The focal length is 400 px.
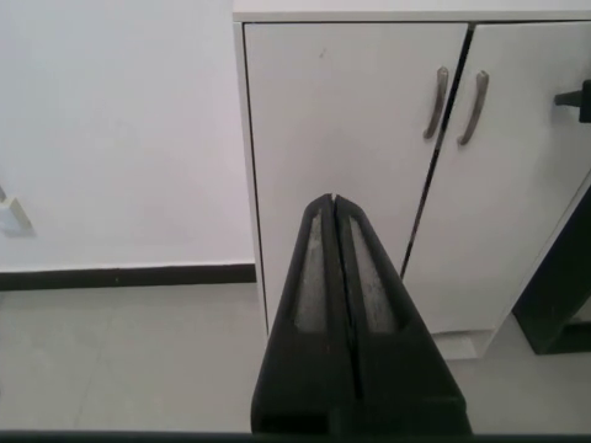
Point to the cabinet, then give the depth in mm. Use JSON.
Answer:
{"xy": [402, 185], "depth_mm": 619}

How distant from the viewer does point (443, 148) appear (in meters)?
0.581

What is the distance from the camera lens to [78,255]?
1101mm

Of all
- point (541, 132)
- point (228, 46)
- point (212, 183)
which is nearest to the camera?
point (541, 132)

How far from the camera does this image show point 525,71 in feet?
1.676

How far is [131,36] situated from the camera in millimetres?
733

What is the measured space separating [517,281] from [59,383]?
3.587 ft

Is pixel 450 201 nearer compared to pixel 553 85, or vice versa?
pixel 553 85

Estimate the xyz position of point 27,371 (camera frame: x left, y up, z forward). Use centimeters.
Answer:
(68.0, -38.0, 101.3)

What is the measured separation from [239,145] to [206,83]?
5.75 inches

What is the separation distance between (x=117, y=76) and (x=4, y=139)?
30.3cm

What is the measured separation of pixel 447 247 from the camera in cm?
73.5

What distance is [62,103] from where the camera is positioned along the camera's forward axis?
81.0cm

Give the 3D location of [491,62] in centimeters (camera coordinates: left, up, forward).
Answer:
(-24.5, 19.9, 49.8)

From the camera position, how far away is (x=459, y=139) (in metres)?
0.568

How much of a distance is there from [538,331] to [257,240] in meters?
0.821

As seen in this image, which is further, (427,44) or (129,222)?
(129,222)

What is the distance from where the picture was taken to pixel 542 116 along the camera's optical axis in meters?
0.558
